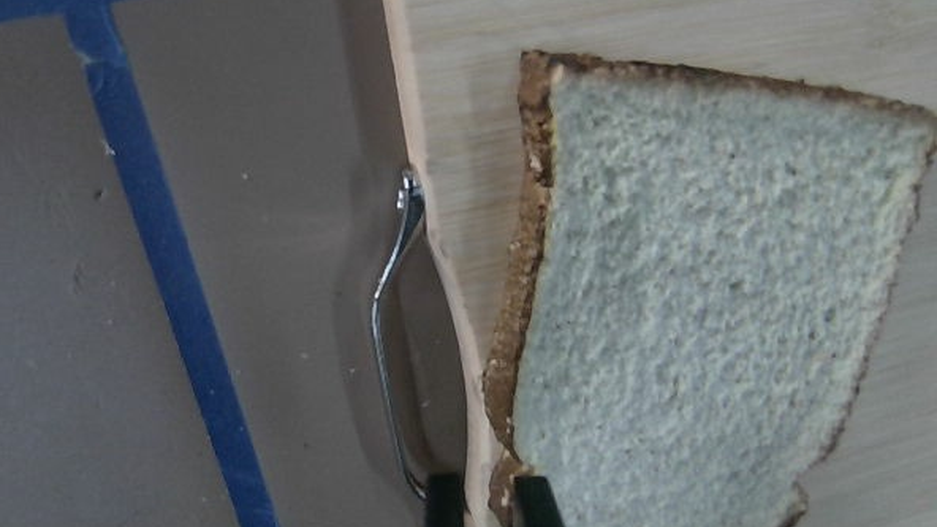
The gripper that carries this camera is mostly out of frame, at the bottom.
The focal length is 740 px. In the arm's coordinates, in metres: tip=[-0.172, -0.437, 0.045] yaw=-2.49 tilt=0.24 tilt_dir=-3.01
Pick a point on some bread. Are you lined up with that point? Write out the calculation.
Bread: pixel (717, 220)
Spot straight below the gripper: (440, 424)
Offset right in the picture ≈ 0.060 m
Offset up in the picture ≈ 0.061 m
Picture right, in the arm's axes = (cos(yaw), sin(yaw)) = (cos(-2.49), sin(-2.49)) = (-0.795, -0.606)
Picture up, in the arm's axes = (-sin(yaw), cos(yaw)) = (0.606, -0.795)
Move = offset right · picture right + offset up · picture up = 0.060 · (-0.795, -0.606) + 0.061 · (0.606, -0.795) = (-0.011, -0.085) m
Target = tip + move = (-0.172, -0.437) + (-0.011, -0.085) = (-0.183, -0.522) m
Length of the move = √((-0.011)² + (-0.085)²) = 0.086 m
Lined up (within 0.02 m)? 0.086 ≥ 0.02, so no
